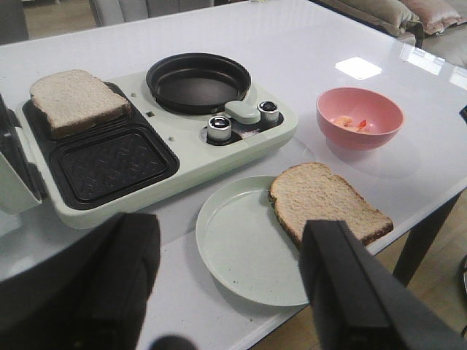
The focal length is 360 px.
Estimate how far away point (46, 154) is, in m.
0.445
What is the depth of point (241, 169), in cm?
53.3
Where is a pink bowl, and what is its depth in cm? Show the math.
Pixel: (357, 103)
Endpoints: (317, 118), (403, 118)
Apparent span = 403 - 317 = 86 px
Actual span ~ 13.4 cm
Distance = focal length * actual span / apparent span = 360 * 13.4 / 86 = 56.1 cm
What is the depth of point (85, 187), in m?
0.411
